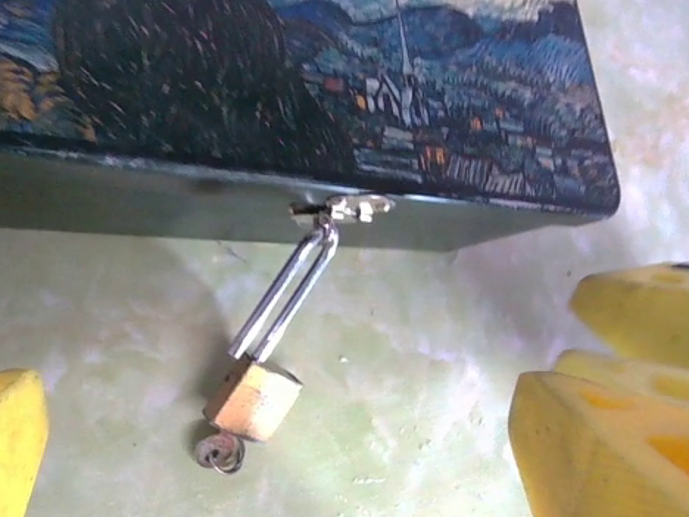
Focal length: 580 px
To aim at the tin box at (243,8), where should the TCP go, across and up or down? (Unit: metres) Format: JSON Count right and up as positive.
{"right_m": -0.011, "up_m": 0.037}
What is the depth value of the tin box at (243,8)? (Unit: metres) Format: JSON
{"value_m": 0.161}
